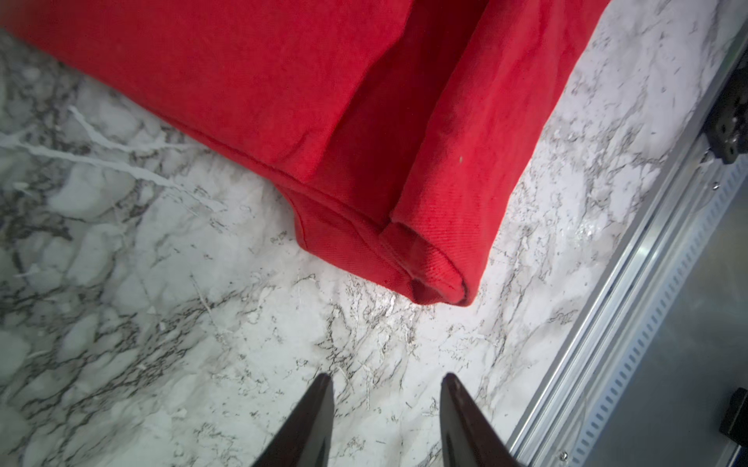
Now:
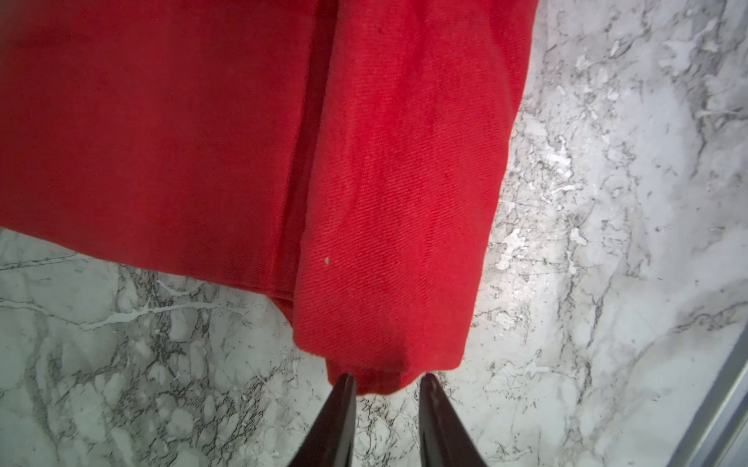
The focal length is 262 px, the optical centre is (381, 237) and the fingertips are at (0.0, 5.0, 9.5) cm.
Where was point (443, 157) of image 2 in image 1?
[521, 134]
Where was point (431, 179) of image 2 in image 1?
[513, 144]
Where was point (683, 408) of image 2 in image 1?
[539, 375]
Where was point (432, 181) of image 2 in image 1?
[513, 146]
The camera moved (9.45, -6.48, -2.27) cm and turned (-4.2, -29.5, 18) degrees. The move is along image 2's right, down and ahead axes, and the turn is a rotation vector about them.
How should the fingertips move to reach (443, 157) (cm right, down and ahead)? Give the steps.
Match in image 1: (521, 134)
Lens distortion: small
Without the rotation = (521, 134) rotated by (4.2, 29.5, -18) degrees = (721, -51)
Disparity in x = 721 − 443 = 278 px
Pixels from centre = 721 − 381 = 340 px
Depth = (focal length × move right − pixels from centre × move ahead) / disparity = (262 × 9.45 − 340 × (-2.27)) / 278 = (2475.9 − (-771.8)) / 278 = 3247.7 / 278 = 11.7 cm
Right of the camera ≈ 2.8 cm
Down from the camera ≈ -3.4 cm
From the fingertips = (right, down, depth) − fingertips = (2.8, -3.4, 11.7) − (0.0, 5.0, 9.5) = (2.8, -8.4, 2.2) cm
Would closing now pinch that exact spot? no
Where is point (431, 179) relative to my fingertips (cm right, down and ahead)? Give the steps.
Match in image 1: (513, 144)
Lens distortion: small
Without the rotation = (513, 144) rotated by (4.2, 29.5, -18) degrees = (708, -25)
Disparity in x = 708 − 431 = 277 px
Pixels from centre = 708 − 381 = 327 px
Depth = (focal length × move right − pixels from centre × move ahead) / disparity = (262 × 9.45 − 327 × (-2.27)) / 277 = (2475.9 − (-742.29)) / 277 = 3218.19 / 277 = 11.6 cm
Right of the camera ≈ 2.2 cm
Down from the camera ≈ -2.4 cm
From the fingertips = (right, down, depth) − fingertips = (2.2, -2.4, 11.6) − (0.0, 5.0, 9.5) = (2.2, -7.4, 2.1) cm
Would closing now pinch that exact spot? no
